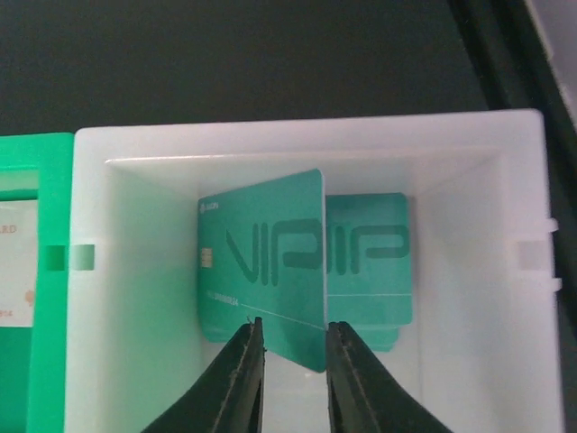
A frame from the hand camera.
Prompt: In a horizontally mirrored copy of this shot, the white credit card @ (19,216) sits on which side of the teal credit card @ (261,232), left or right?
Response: right

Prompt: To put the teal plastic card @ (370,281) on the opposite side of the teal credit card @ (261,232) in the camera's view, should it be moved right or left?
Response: left

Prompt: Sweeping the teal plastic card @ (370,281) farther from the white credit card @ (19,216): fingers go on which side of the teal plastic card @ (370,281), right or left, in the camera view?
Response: left

